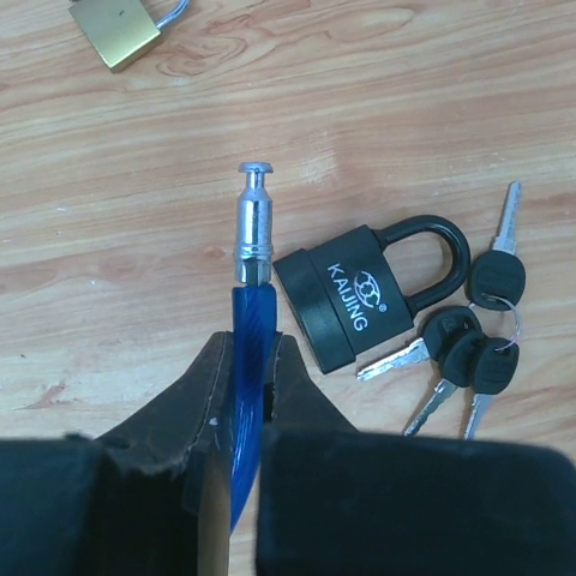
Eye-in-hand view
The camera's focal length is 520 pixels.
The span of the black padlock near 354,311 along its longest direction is 0.088 m.
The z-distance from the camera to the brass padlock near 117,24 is 0.248 m.
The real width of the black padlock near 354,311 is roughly 0.051 m.
